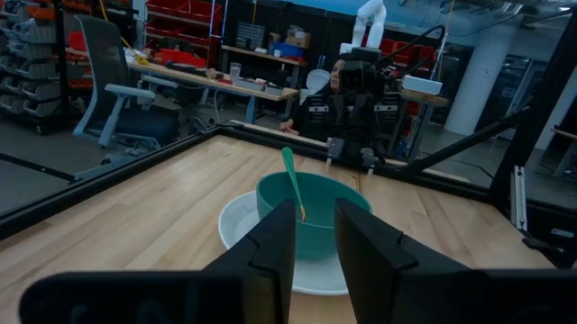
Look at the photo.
<question>Give the depth of the spot at x=34, y=101 relative to the camera.
A) 2.7 m
B) 5.9 m</question>
<answer>A</answer>
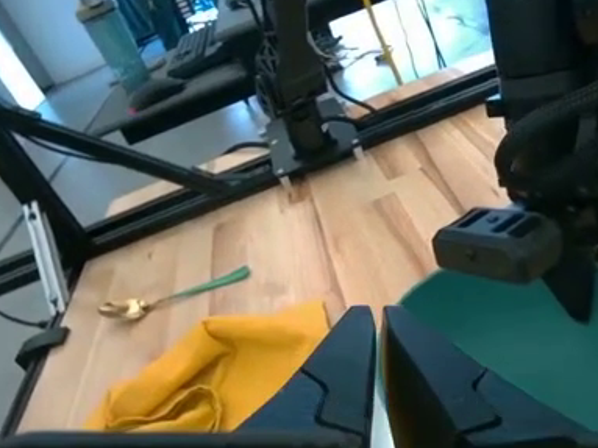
<question>Give the depth of the spot at x=467, y=202 relative to the camera.
A) 0.9 m
B) 0.5 m
C) 1.5 m</question>
<answer>B</answer>
